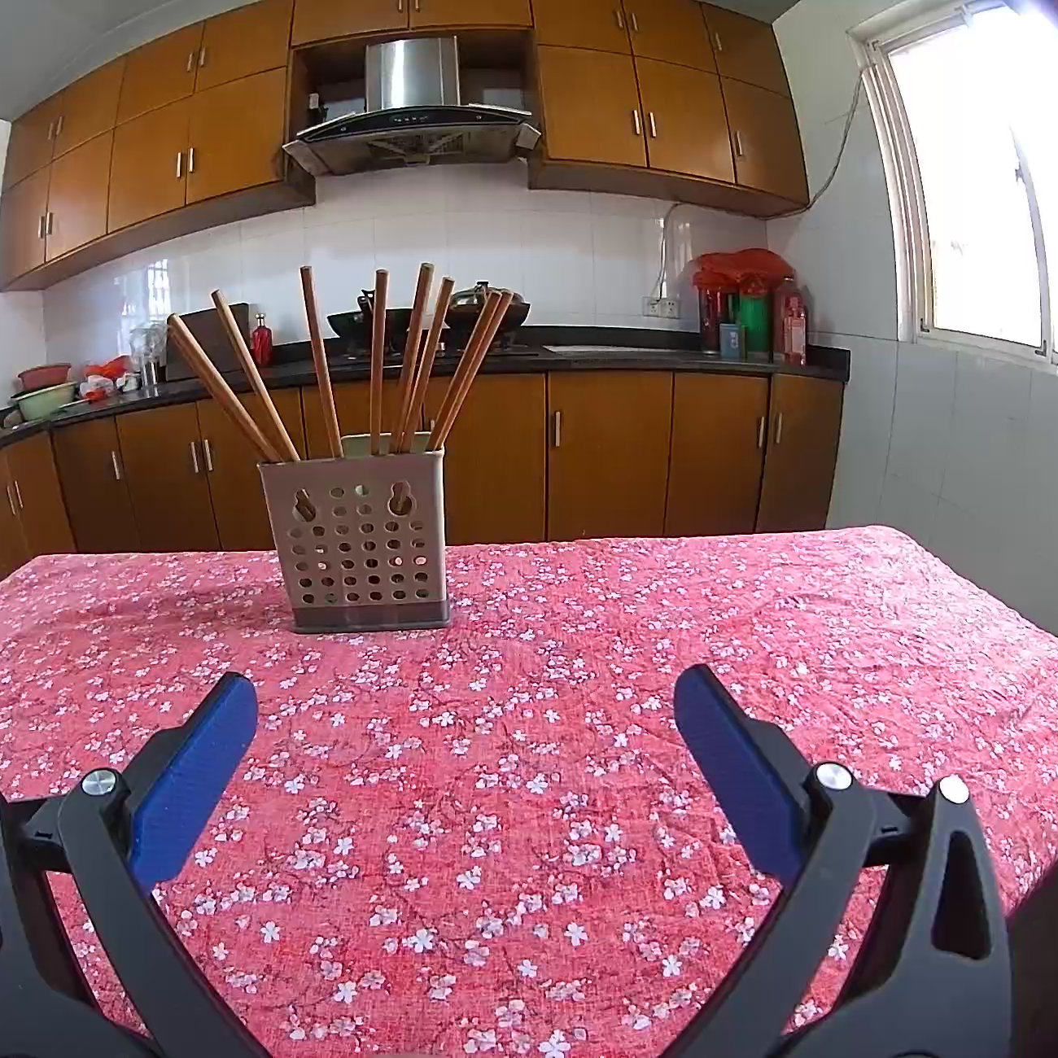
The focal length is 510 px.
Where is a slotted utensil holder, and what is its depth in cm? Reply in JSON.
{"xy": [356, 523], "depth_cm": 36.5}
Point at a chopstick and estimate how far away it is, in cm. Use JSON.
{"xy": [285, 446], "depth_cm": 34.3}
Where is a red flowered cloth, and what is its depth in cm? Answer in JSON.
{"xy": [469, 839], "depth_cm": 21.7}
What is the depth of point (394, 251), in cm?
185.3
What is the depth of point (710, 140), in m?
1.319
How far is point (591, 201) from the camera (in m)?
1.769
